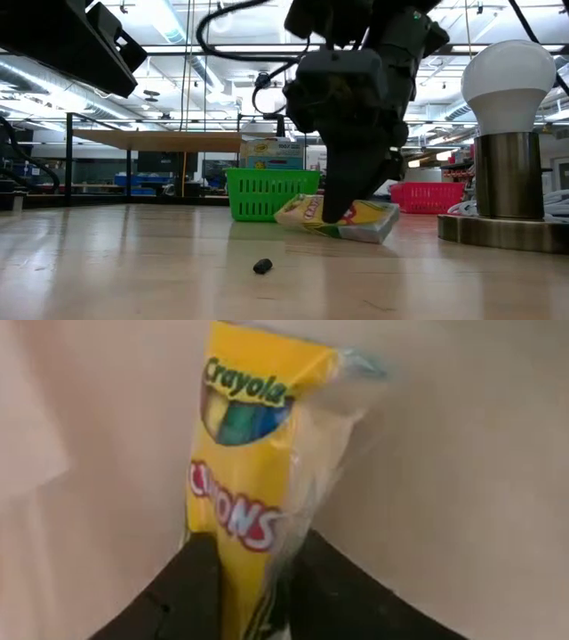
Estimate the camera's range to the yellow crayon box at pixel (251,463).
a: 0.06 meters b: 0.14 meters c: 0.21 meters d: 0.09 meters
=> d
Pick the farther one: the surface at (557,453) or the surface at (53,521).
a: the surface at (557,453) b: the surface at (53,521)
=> b
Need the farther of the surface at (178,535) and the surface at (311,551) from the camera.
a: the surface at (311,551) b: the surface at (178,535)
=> b
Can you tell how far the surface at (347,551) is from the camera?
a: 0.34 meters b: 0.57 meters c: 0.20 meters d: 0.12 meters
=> d
